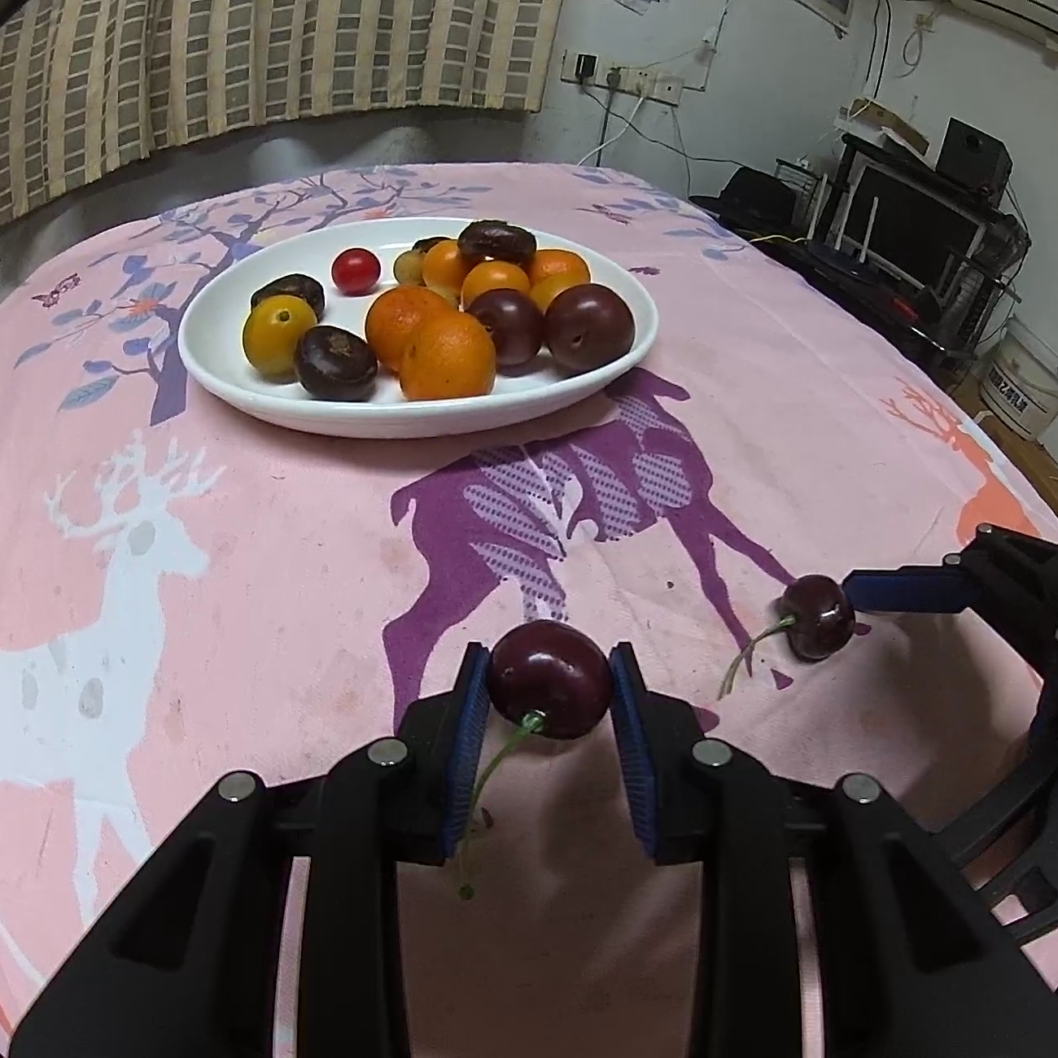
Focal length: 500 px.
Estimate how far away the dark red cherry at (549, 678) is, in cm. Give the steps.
Real size ≈ 2.1 cm
Edges: (534, 712), (573, 628)
Apparent size = √((573 − 534)² + (712 − 628)²) = 93 px
Distance from the camera = focal length × real size ÷ apparent size = 500 × 2.1 ÷ 93 = 11.3 cm
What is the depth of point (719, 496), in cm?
20.4
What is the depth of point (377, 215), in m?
0.376
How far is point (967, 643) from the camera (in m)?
0.167
